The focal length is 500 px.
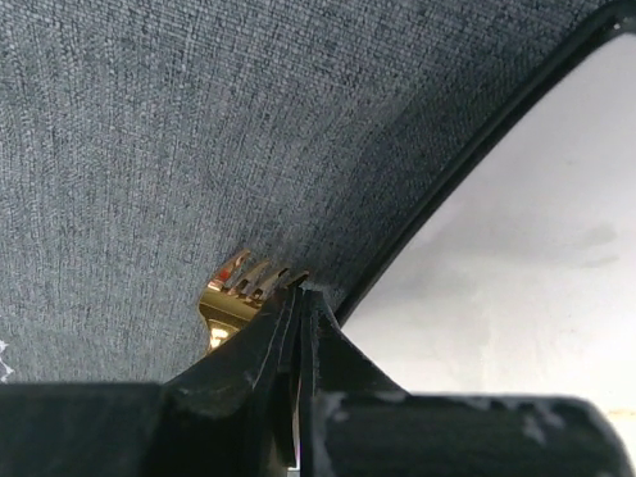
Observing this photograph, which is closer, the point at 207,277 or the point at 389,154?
the point at 389,154

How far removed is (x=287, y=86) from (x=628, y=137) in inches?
2.65

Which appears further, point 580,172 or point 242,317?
point 242,317

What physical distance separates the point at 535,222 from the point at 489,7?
0.050 meters

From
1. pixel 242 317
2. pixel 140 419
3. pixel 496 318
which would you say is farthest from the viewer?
pixel 242 317

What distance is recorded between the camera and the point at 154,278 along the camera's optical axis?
0.162m

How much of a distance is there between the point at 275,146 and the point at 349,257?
4.2 cm

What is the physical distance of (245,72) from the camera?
104 mm

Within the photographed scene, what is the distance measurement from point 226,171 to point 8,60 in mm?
52

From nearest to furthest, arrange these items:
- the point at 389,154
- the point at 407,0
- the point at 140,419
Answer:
the point at 140,419
the point at 407,0
the point at 389,154

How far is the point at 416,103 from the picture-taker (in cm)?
10.6

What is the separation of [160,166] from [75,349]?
116mm

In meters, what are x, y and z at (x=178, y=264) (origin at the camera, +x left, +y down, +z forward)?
(0.043, 0.008, 0.155)

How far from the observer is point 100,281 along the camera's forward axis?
16.6 cm

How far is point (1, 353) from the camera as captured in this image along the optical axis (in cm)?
20.9

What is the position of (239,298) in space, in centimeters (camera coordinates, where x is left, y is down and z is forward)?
(2.6, 1.9, 16.4)

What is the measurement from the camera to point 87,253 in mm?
155

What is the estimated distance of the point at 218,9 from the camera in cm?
9.5

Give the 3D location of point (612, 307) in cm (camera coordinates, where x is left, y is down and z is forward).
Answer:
(-8.3, 1.9, 13.9)

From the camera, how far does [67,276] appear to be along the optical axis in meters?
0.165

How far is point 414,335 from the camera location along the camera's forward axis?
0.522 ft

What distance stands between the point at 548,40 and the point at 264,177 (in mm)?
69
